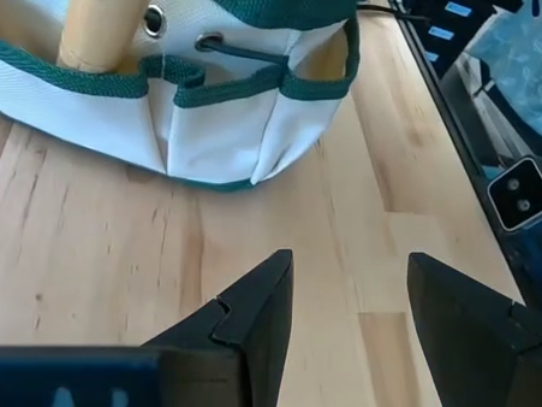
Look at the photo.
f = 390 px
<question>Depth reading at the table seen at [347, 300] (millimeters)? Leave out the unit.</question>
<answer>216</answer>
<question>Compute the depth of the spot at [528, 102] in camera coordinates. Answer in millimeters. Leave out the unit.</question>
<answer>1940</answer>
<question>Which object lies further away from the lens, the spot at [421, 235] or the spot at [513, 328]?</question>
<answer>spot at [421, 235]</answer>
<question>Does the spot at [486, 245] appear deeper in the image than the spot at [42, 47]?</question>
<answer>yes</answer>
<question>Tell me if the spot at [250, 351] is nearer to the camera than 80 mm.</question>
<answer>yes</answer>
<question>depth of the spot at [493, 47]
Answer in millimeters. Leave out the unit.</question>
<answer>2137</answer>
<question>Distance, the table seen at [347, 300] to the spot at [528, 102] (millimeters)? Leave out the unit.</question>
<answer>2262</answer>
